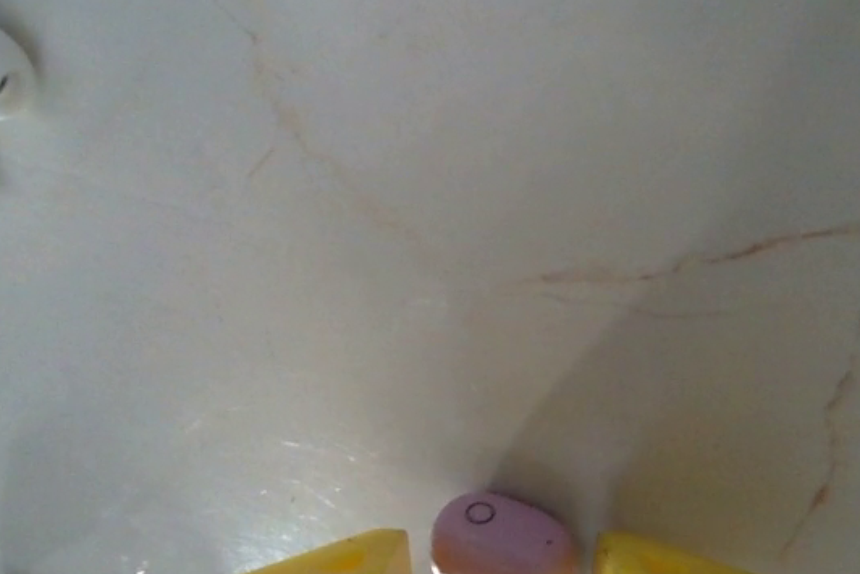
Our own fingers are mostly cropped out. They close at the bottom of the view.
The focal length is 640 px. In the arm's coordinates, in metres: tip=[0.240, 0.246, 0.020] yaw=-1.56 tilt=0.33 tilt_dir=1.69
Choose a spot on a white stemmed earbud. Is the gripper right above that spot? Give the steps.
White stemmed earbud: at (5, 67)
Spot straight below the gripper: (502, 560)
Gap right in the picture: about -0.070 m
Gap up in the picture: about 0.066 m
Picture right, in the arm's axes = (cos(yaw), sin(yaw)) = (cos(-1.56), sin(-1.56)) = (0.011, -1.000)
Picture up, in the arm's axes = (-sin(yaw), cos(yaw)) = (1.000, 0.011)
Move = gap right * picture right + gap up * picture up = -0.070 * (0.011, -1.000) + 0.066 * (1.000, 0.011) = (0.065, 0.071) m
Goal = tip + move = (0.240, 0.246) + (0.065, 0.071) = (0.305, 0.317) m
Length of the move = sqrt(0.065^2 + 0.071^2) = 0.096 m
Lined up (within 0.02 m)? 0.096 >= 0.02, so no
